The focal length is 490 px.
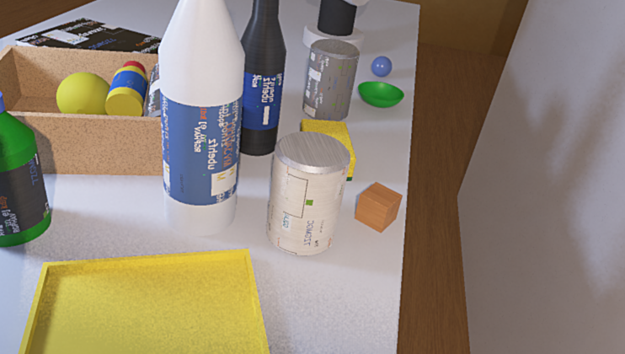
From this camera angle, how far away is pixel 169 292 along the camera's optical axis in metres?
0.440

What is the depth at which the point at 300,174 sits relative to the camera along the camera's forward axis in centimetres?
44.6

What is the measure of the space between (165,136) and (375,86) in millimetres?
490

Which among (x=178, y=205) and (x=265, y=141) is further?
(x=265, y=141)

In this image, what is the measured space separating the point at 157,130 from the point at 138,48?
39.7 centimetres

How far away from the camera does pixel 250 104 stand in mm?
609

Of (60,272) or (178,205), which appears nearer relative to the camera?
(60,272)

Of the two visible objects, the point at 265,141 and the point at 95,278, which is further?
the point at 265,141

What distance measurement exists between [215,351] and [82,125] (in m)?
0.297

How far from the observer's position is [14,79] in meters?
0.668

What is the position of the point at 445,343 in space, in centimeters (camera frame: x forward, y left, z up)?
(125.2, -33.5, -42.0)

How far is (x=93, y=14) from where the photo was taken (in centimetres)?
102.5

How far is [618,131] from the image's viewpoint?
74.4 cm

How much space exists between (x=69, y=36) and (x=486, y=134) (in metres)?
1.221

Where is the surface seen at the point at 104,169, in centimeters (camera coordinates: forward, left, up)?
(57.0, 24.3, 0.8)

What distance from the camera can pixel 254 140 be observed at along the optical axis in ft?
2.092

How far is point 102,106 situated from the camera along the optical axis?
612 millimetres
